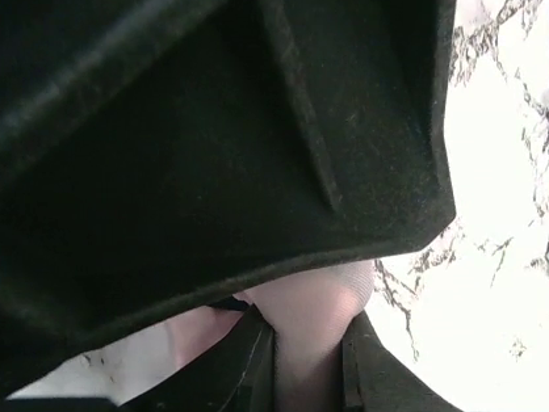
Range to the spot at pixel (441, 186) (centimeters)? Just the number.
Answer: 9.4
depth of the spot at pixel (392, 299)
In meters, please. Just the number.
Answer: 0.164
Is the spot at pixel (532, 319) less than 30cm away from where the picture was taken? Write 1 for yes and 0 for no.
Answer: 1
